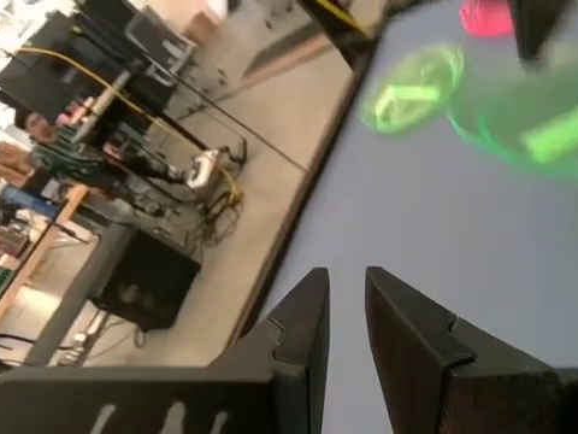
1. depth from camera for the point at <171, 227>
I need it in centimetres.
306.6cm
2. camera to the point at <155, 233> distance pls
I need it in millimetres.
2561mm
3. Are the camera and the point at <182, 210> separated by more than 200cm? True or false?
True
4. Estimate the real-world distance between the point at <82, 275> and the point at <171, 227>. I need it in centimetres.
81.1cm
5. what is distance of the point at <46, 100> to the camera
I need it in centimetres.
249.6cm
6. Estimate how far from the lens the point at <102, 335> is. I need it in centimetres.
294.2cm
